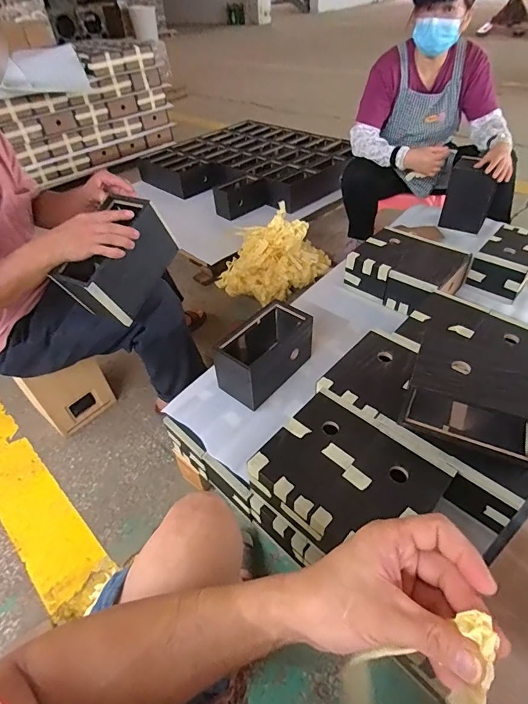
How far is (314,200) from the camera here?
6.458 feet

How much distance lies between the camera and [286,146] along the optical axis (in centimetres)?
238.3

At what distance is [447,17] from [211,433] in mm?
1518

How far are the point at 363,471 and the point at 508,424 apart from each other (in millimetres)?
271

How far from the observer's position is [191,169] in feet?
7.172

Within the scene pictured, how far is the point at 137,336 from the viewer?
91.4cm

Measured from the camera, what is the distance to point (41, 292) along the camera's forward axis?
867 mm

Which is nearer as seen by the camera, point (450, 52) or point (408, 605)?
point (408, 605)

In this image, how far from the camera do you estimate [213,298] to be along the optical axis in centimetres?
173.1

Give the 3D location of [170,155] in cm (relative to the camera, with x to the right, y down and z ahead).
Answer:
(-55.7, -117.2, 232.6)

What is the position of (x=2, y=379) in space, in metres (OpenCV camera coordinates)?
(-0.919, 0.096, 1.369)

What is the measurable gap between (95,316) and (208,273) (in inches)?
37.51

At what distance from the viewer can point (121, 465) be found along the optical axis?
1122 millimetres

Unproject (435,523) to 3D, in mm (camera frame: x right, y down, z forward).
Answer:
(126, 126, 286)

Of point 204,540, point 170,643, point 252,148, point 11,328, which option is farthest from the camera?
point 252,148

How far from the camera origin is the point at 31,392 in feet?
3.451

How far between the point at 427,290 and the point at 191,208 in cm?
146.2

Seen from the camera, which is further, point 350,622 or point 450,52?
point 450,52

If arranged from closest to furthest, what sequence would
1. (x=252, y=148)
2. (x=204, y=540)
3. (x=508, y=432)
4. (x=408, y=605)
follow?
(x=408, y=605), (x=204, y=540), (x=508, y=432), (x=252, y=148)

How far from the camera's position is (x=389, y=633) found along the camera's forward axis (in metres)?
0.256

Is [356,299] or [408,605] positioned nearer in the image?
[408,605]

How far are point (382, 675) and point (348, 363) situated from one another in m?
0.609

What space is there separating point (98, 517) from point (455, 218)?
1.487 meters
